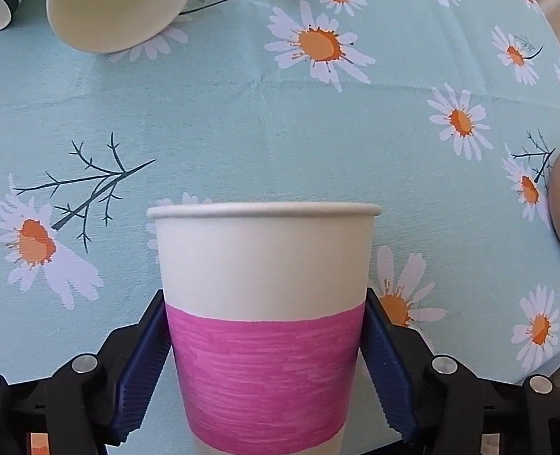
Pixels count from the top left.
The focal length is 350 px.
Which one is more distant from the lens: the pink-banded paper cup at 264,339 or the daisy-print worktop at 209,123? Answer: daisy-print worktop
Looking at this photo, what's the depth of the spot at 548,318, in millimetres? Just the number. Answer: 194
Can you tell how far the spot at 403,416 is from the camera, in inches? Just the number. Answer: 2.8
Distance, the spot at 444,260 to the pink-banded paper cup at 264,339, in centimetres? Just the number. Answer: 13.6
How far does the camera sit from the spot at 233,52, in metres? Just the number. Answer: 0.173
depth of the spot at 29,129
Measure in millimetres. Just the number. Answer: 140
